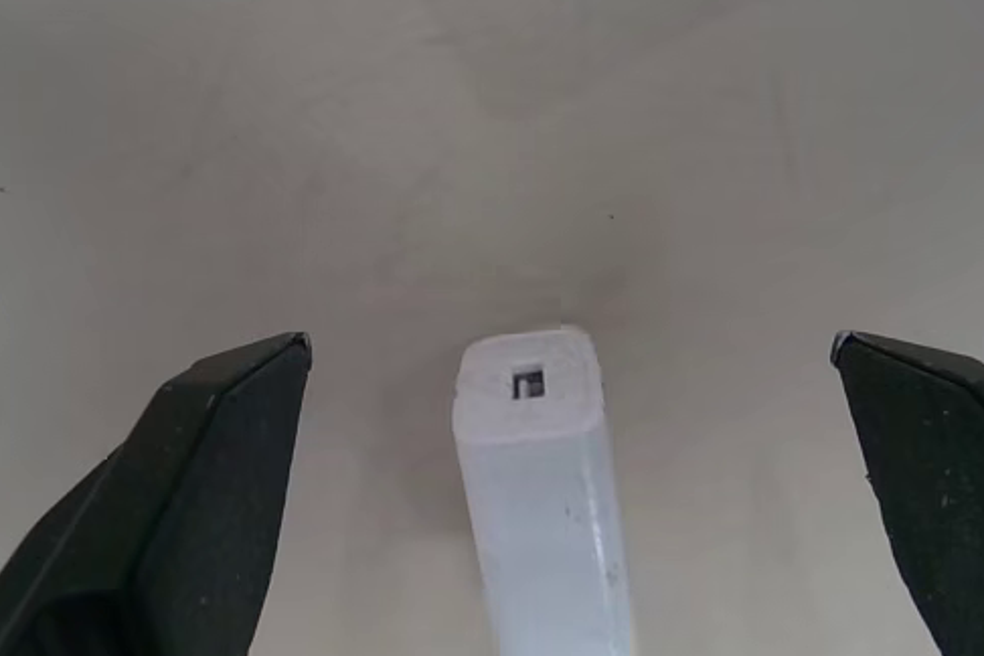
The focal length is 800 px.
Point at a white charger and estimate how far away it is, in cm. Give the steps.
Position in the image: (533, 448)
Edge pixels: (473, 521), (615, 501)
Apparent size = √((615 − 473)² + (521 − 501)²) = 143 px
Actual size ≈ 2.0 cm
Depth = focal length × actual size / apparent size = 800 × 2.0 / 143 = 11.2 cm
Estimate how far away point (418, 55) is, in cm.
12.7
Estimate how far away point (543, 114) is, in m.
0.13
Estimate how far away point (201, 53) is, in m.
0.13
